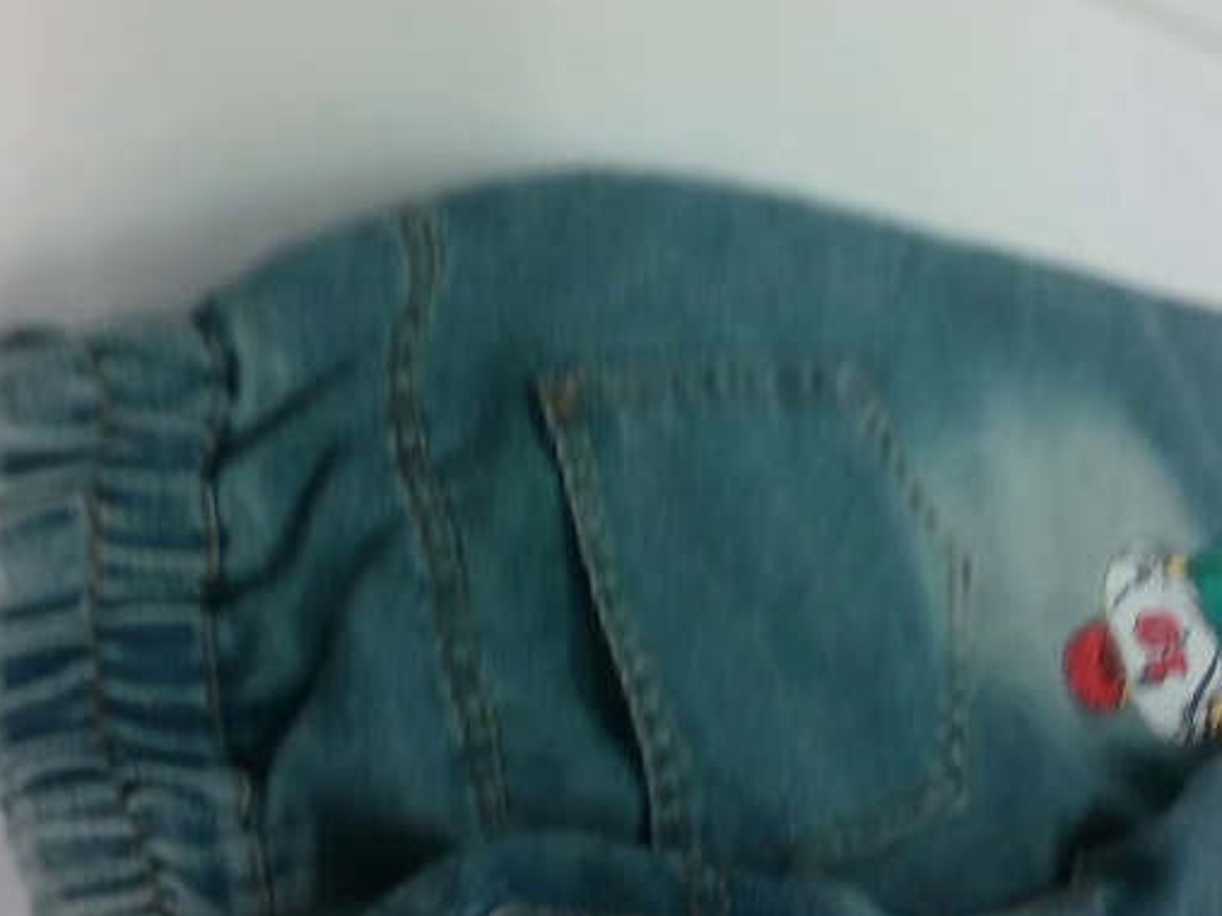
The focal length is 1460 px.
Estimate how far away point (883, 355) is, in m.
0.384
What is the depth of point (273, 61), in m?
0.299
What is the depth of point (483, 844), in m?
0.264
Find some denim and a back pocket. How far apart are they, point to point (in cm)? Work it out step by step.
Denim: at (620, 652), depth ≈ 30.1 cm
Back pocket: at (782, 579), depth ≈ 33.9 cm
Difference in the image plane ≈ 4.3 cm
Depth difference = 33.9 - 30.1 = 3.8 cm
Distance = sqrt(difference in the image plane^2 + depth difference^2) = sqrt(4.3^2 + 3.8^2) = 5.7 cm
